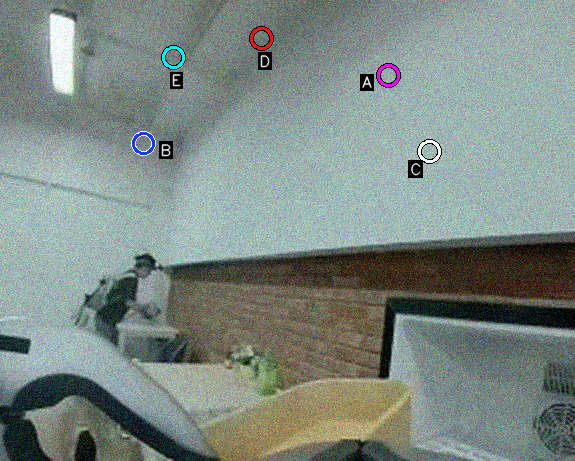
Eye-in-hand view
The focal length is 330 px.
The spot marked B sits 4.3 metres from the camera.
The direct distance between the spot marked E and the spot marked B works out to 1.5 metres.
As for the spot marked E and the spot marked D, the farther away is the spot marked E.
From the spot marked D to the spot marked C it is 2.2 metres.
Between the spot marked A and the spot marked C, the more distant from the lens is the spot marked A.
